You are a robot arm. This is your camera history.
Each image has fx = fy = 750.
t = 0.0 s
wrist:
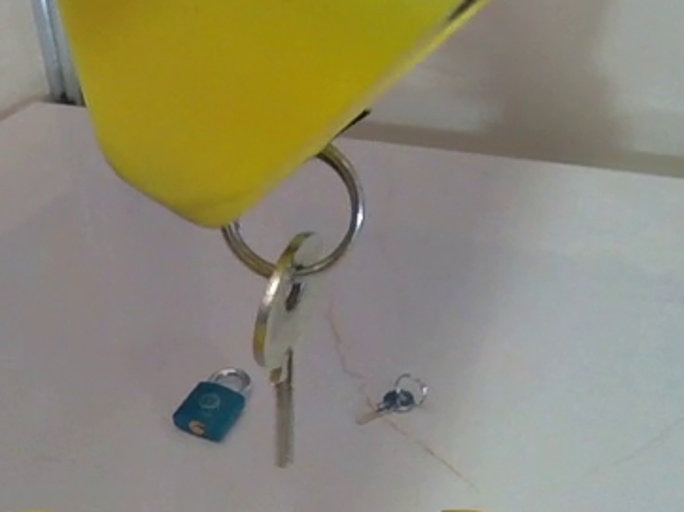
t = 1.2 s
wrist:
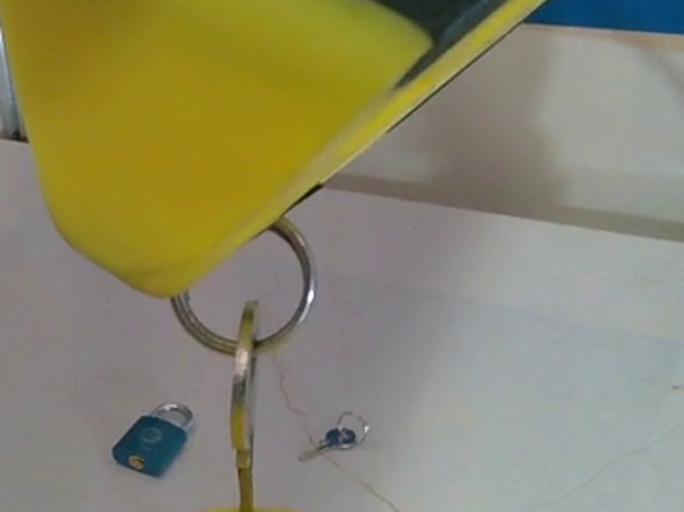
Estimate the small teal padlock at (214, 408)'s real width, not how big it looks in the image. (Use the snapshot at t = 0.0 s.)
2.6 centimeters
